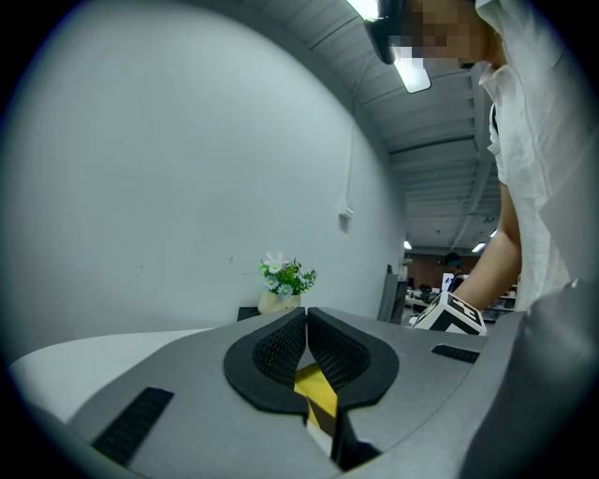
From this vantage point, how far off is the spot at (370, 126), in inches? 45.1in
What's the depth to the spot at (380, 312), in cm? 132.6cm
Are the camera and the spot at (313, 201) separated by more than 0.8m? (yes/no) no
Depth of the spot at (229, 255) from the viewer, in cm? 39.5cm
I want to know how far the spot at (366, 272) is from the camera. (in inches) 40.2in
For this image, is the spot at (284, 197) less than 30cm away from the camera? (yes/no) no
